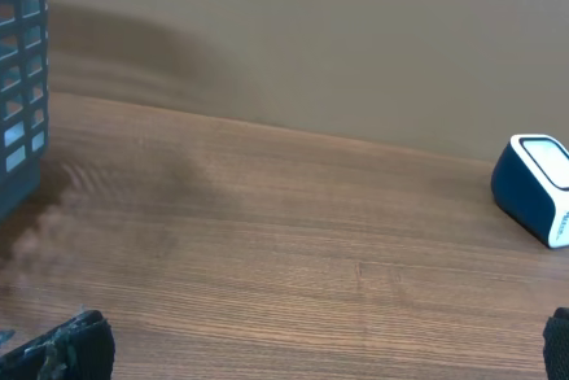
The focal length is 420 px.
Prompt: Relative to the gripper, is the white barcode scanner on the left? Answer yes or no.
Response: no

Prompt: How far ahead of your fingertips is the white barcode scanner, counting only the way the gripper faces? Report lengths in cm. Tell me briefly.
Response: About 33 cm.

